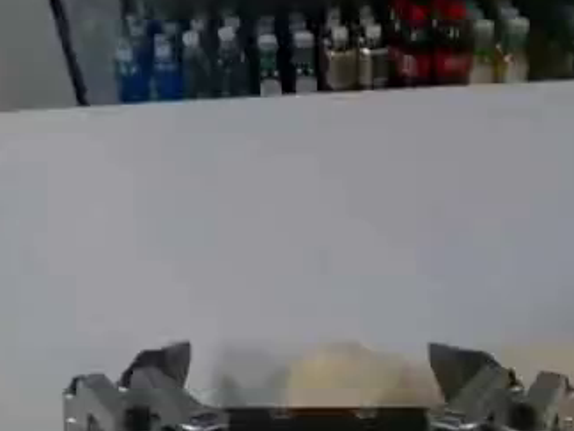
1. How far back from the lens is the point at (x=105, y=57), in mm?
1185 mm
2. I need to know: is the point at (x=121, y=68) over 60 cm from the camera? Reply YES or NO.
YES
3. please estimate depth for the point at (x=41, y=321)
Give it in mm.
265 mm
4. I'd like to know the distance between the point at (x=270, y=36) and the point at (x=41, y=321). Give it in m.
1.01 m
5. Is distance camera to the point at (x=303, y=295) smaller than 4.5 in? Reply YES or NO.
NO
